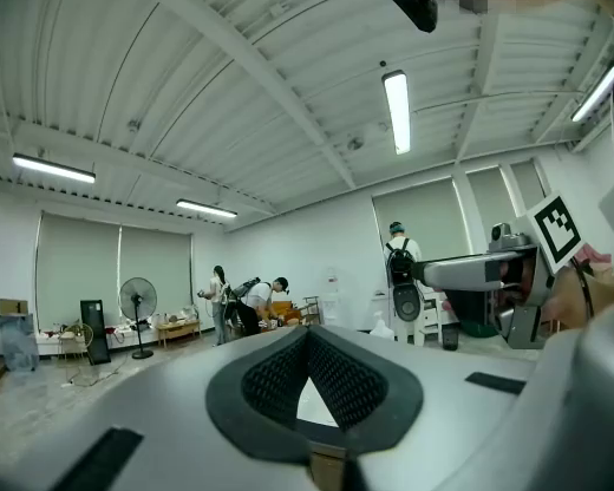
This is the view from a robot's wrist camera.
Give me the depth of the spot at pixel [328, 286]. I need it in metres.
Around 3.11 m.
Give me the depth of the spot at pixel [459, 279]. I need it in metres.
Around 0.13 m.
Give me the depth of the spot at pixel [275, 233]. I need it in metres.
Around 4.10 m.
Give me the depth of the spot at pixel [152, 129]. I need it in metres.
Around 1.30 m.
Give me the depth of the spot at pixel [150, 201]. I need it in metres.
Around 2.69 m.
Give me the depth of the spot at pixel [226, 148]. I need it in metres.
Around 1.90 m.
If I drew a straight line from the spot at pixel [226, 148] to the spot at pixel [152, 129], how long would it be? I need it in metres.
0.88 m or so.
